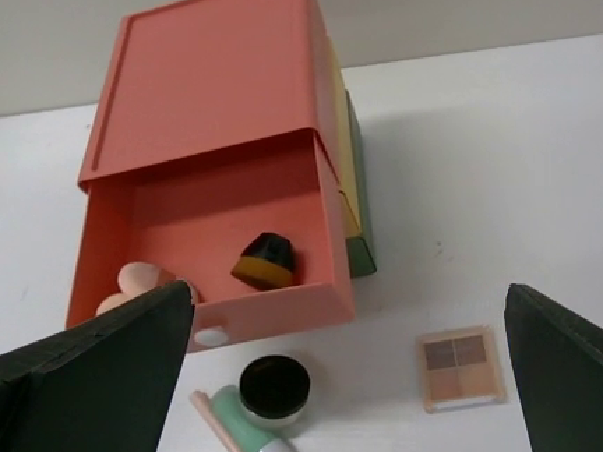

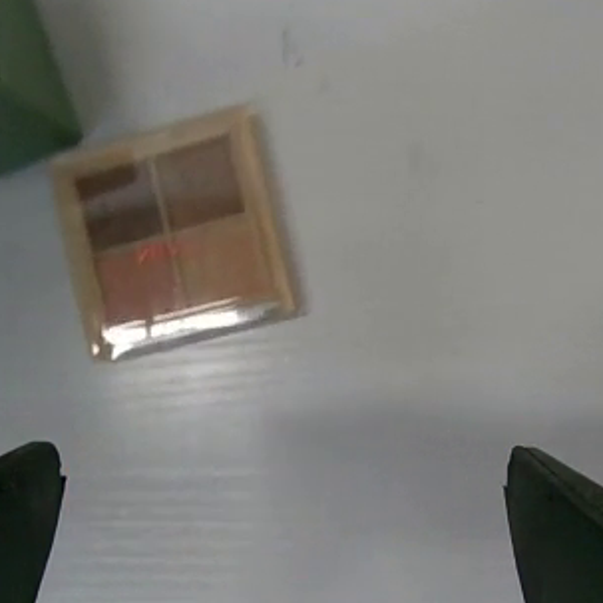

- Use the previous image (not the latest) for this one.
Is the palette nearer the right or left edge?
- right
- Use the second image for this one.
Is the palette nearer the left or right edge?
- left
